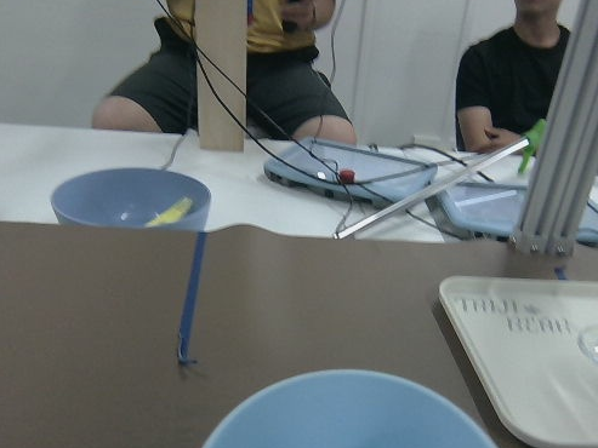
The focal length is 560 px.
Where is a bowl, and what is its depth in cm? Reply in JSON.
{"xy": [114, 197], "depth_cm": 77.7}
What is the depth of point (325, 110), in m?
1.353
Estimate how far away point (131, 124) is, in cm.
127.2
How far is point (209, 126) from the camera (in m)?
1.159
